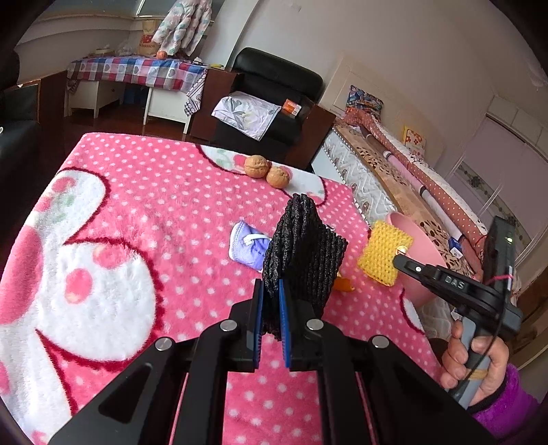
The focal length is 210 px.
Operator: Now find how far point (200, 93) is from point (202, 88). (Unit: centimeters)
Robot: Around 4.1 cm
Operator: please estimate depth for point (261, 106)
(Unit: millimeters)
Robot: Around 1346 mm
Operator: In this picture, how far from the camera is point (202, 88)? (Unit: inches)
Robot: Around 46.3 in
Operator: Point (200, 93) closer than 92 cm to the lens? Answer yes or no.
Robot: No
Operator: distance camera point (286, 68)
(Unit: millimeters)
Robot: Around 1553 mm
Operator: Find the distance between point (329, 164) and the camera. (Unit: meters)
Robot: Around 1.387 m
